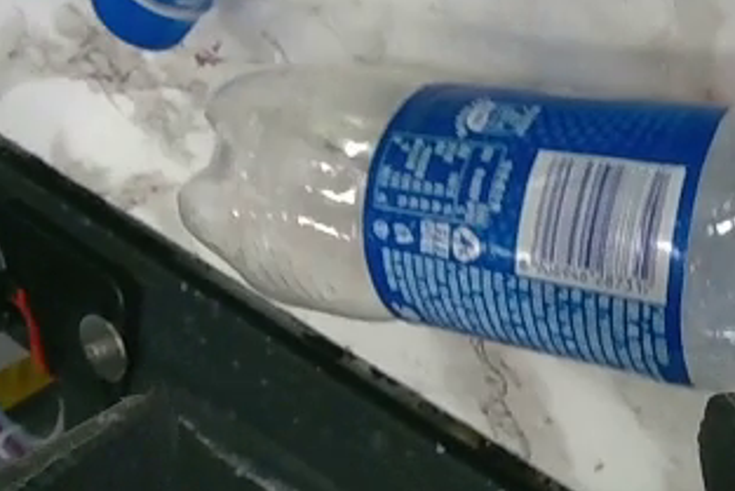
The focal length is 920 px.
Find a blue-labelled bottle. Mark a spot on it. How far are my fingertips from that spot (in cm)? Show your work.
Where the fingertips would meet: pixel (433, 416), depth ≈ 14.9 cm
Blue-labelled bottle: pixel (658, 240), depth ≈ 16.5 cm
Ahead = object depth − fingertip depth = 16.5 − 14.9 = 1.6 cm
Right of the fingertips ≈ 4.0 cm
Down from the fingertips ≈ -2.9 cm
Distance = √(ahead² + right² + down²) = √(1.6² + 4.0² + (-2.9)²) = 5.2 cm
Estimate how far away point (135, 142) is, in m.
0.339
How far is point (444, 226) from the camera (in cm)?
19.1
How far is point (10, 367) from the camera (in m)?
0.453
